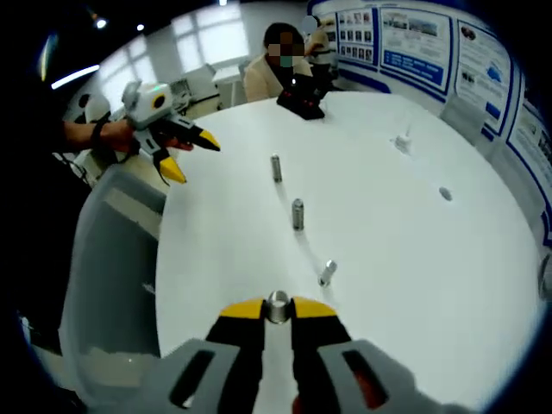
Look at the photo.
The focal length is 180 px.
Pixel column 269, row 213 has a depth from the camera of 29.2 cm.
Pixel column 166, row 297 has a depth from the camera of 21.4 cm.
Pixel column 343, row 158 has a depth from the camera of 36.2 cm.
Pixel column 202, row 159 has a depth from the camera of 42.4 cm.
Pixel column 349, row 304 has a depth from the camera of 19.2 cm.
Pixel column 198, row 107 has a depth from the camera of 325.5 cm.
